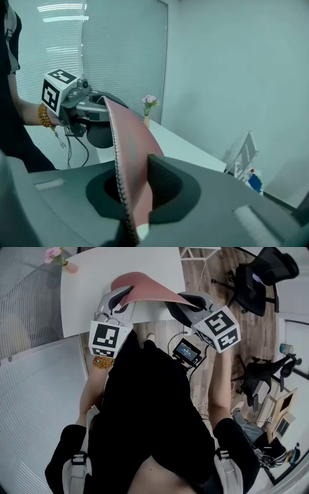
the spot at <90, 112> camera depth: 0.154 metres
the tabletop at <189, 148> vs the spot at <198, 118> nearer camera: the tabletop at <189, 148>
viewer distance to the spot at <133, 37>: 0.696 metres
real distance the spot at <90, 112> to the tabletop at <189, 148>: 0.653 metres
the spot at <185, 153> distance from viewpoint: 0.606 metres
